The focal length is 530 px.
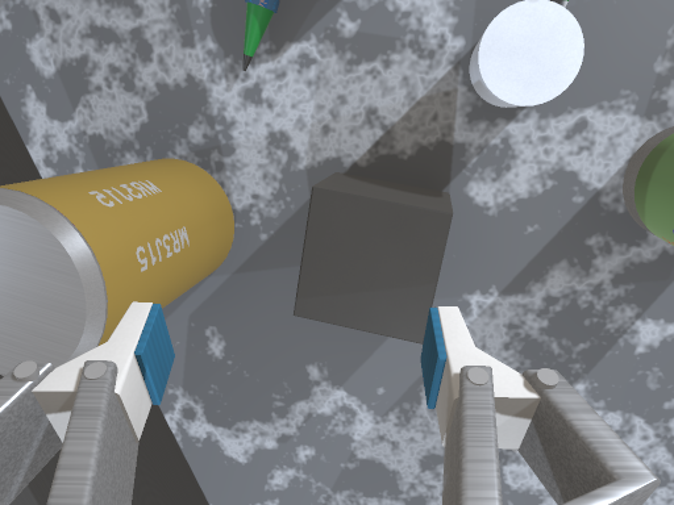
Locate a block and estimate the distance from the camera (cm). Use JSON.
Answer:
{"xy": [373, 255], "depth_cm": 21.3}

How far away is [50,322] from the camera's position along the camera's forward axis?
0.17 metres

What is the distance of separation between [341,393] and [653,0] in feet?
0.77

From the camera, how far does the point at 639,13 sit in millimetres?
224

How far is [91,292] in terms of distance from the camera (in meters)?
0.17

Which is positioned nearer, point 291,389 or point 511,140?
point 511,140

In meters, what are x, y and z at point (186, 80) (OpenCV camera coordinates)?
(-0.075, -0.086, 0.265)

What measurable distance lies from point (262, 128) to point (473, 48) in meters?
0.11

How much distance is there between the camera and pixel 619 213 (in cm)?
24.6

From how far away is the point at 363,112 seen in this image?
254mm

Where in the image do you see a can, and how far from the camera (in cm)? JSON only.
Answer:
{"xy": [102, 253], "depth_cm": 16.9}

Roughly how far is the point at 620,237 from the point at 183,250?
19.7 centimetres

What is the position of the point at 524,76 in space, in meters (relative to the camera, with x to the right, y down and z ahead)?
(0.067, -0.063, 0.191)

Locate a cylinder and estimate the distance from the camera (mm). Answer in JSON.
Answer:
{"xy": [527, 54], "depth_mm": 189}

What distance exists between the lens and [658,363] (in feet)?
0.85

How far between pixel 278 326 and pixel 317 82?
0.424 feet

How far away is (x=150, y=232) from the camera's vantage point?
19.8 cm

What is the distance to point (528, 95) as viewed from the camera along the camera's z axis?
0.631ft

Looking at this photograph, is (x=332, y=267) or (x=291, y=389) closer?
(x=332, y=267)

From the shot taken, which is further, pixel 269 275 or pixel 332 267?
pixel 269 275
